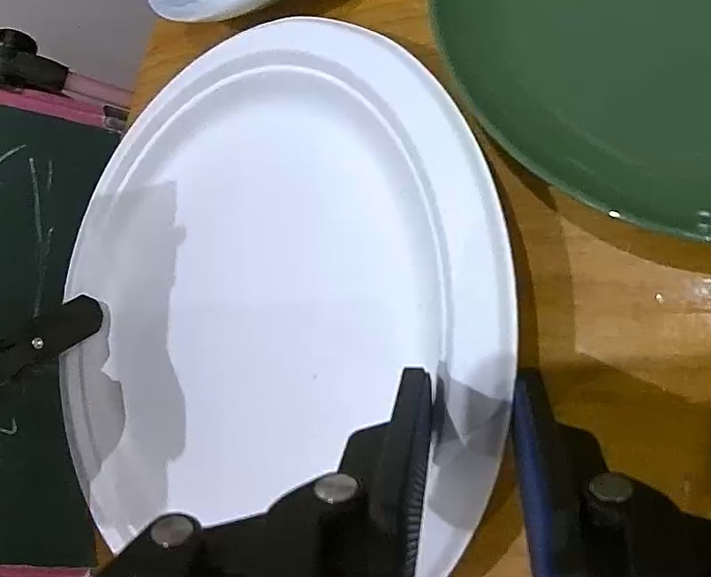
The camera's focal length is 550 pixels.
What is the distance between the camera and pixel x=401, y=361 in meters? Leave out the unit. 0.145
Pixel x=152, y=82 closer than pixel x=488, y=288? no
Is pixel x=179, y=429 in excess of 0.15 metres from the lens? yes
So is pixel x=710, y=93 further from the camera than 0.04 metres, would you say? yes
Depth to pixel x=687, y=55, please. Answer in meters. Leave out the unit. 0.110
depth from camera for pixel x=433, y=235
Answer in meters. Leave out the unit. 0.133
